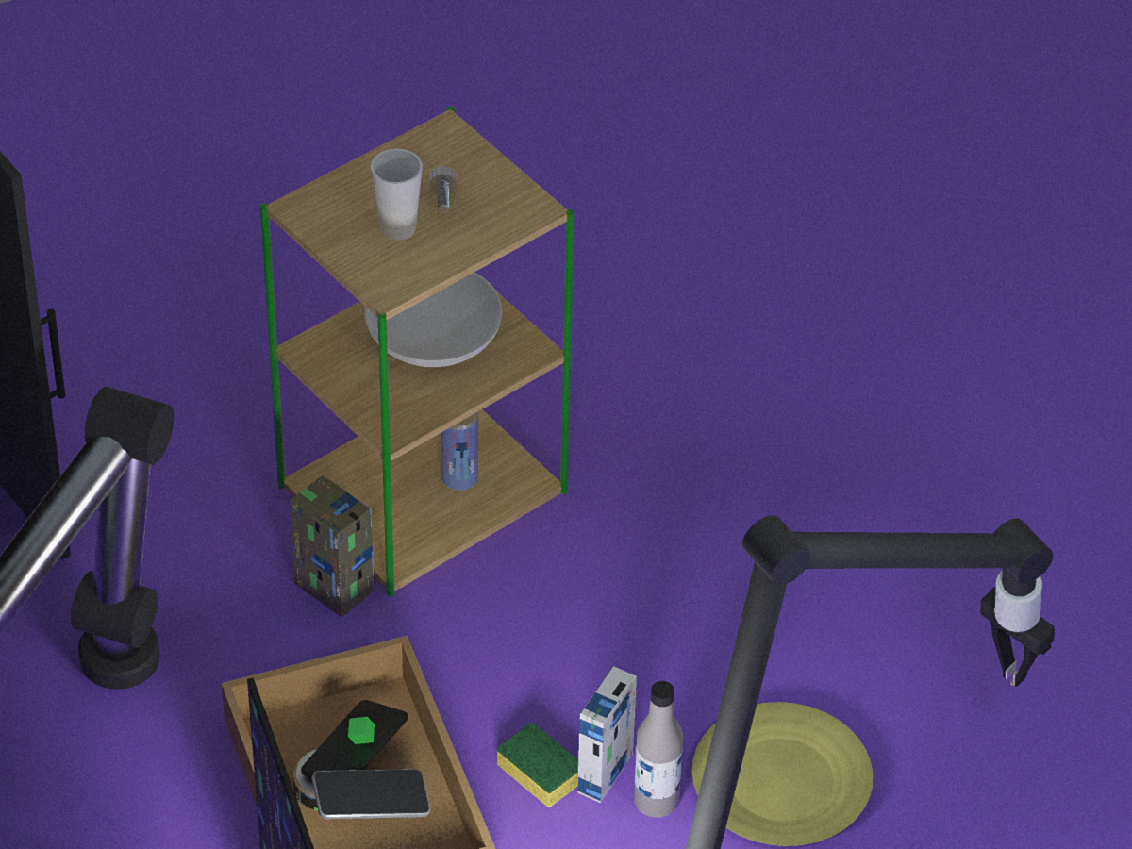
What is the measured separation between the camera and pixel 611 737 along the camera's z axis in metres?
4.717

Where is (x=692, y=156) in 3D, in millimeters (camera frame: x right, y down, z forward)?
(199, -420, 5650)

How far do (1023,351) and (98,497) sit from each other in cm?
146.7

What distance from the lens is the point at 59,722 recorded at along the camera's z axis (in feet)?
15.954

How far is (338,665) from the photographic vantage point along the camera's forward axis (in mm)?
4856

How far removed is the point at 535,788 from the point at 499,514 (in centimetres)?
49.4

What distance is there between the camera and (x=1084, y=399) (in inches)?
208.77

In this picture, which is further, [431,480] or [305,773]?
[431,480]

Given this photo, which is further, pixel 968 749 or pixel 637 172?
pixel 637 172

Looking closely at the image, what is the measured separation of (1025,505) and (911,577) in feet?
0.727

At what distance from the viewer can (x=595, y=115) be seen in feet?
18.738

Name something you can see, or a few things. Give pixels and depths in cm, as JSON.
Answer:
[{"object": "bolt", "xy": [443, 186], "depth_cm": 475.4}, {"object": "can", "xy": [460, 454], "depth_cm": 508.3}]

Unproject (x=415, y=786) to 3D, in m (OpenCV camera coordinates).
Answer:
(-0.197, 0.475, 4.733)

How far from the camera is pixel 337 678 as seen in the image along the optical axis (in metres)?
4.876

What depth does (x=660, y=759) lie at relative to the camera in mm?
4678

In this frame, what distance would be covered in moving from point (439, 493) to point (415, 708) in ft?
1.260

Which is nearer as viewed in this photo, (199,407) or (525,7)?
(199,407)

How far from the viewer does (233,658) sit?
494.2 cm
